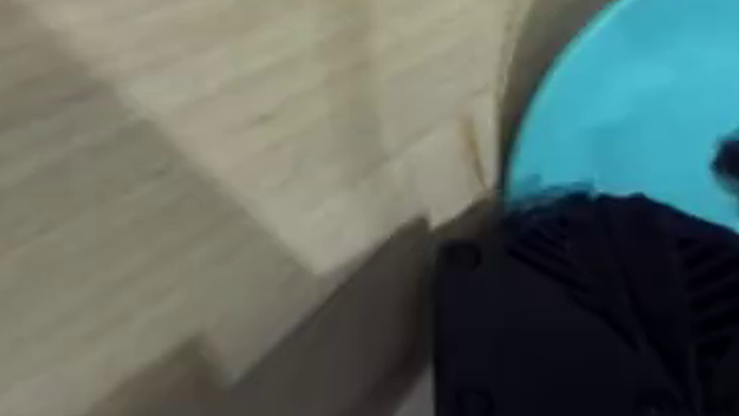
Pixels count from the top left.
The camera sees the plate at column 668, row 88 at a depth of 8 inches.
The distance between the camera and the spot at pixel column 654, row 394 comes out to 5 inches.
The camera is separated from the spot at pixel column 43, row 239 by 4 inches.
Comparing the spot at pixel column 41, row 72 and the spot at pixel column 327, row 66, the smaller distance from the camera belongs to the spot at pixel column 41, row 72.
